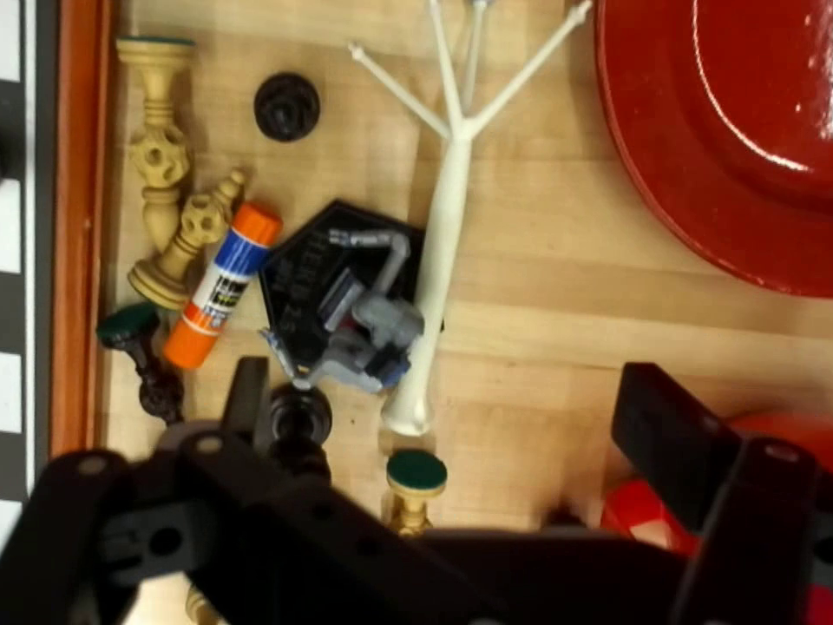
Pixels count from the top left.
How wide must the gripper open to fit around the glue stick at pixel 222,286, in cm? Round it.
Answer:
2cm.
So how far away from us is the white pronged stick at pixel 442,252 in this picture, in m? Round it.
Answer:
0.26m.
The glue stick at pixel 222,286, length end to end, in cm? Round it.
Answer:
8cm.
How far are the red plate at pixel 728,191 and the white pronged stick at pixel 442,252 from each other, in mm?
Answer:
129mm.
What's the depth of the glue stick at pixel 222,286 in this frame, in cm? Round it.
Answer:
28cm.
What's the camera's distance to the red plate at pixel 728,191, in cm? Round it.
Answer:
28cm.
